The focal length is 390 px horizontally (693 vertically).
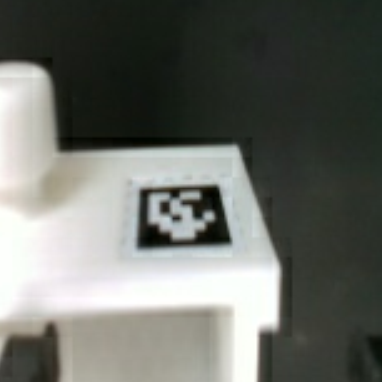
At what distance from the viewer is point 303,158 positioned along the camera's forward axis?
17.7 centimetres

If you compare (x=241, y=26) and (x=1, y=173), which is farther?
(x=241, y=26)

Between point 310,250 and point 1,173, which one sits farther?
point 310,250

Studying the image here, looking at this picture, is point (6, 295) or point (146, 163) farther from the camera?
point (146, 163)

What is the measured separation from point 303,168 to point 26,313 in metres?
0.129

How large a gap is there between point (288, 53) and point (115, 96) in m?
0.073

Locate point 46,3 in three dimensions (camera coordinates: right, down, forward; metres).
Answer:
(-0.057, -0.042, 0.152)

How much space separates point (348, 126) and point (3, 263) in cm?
14.4

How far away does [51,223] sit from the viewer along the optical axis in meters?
0.097

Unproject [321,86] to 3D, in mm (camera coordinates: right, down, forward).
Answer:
(55, -25, 170)

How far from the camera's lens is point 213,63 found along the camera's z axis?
163 millimetres

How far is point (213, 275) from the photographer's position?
8.8cm

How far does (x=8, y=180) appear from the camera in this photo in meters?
0.093

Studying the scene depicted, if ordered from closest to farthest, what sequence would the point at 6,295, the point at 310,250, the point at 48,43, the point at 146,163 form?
the point at 6,295 → the point at 146,163 → the point at 48,43 → the point at 310,250

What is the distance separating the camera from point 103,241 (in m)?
0.094

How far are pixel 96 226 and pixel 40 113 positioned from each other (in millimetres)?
21

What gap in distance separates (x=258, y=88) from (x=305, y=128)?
0.079 feet

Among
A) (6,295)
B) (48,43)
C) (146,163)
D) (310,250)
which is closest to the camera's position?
(6,295)

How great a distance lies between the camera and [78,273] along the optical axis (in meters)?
0.085

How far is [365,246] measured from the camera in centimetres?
19.0

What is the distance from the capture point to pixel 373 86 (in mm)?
172

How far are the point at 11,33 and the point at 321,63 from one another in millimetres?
127

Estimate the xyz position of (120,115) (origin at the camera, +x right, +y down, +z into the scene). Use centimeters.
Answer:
(-3.0, -1.8, 16.5)
